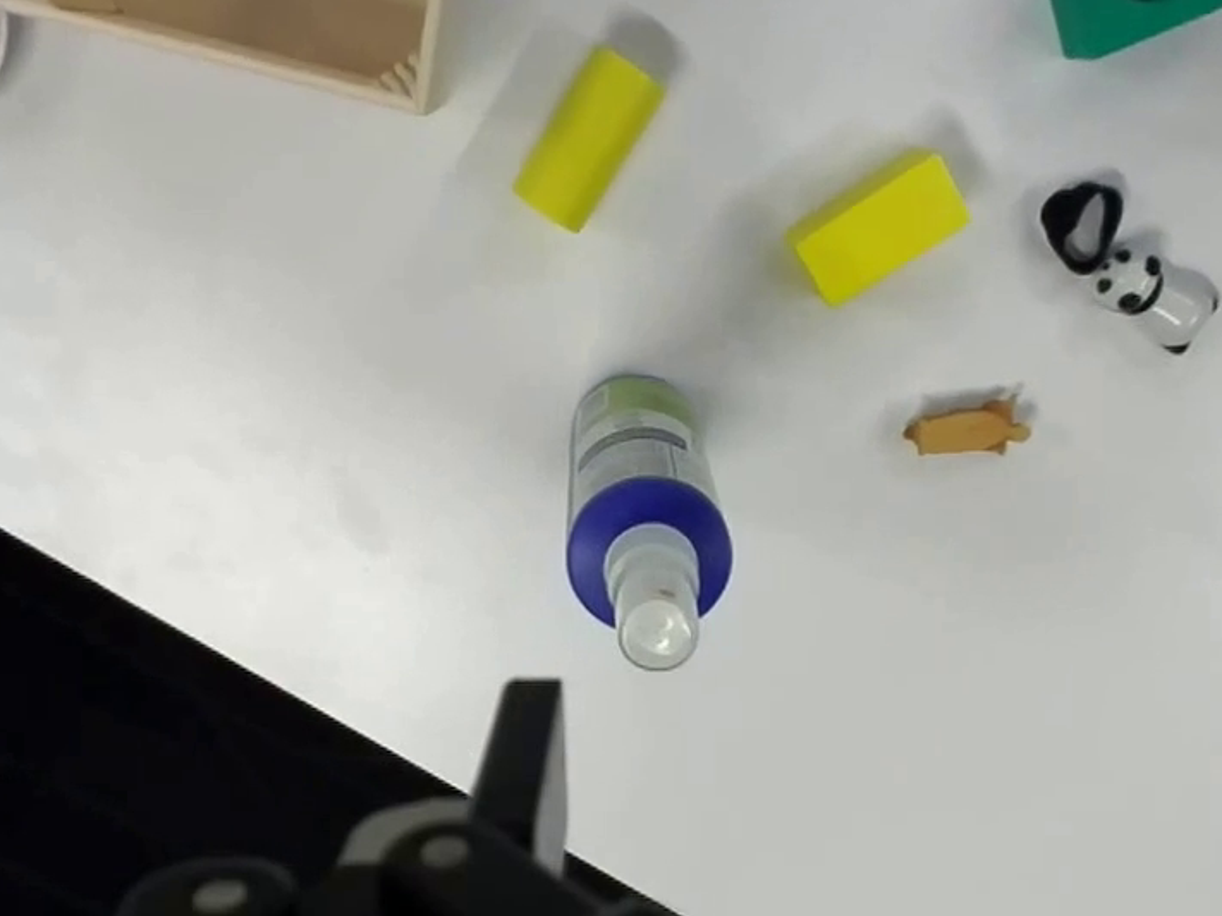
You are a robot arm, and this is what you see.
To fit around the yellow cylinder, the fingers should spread 3 cm.
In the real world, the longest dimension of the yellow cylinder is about 6 cm.
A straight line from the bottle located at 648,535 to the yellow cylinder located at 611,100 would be 17 cm long.
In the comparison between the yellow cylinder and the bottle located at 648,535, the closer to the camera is the bottle.
